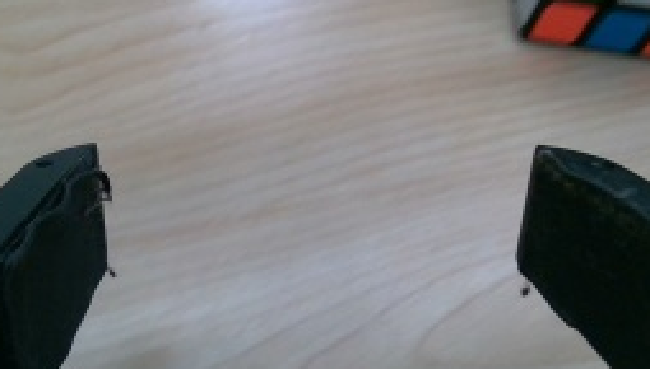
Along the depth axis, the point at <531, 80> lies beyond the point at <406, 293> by 49 mm.
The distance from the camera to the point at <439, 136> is 168 mm.
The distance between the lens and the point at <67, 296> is 77 mm.
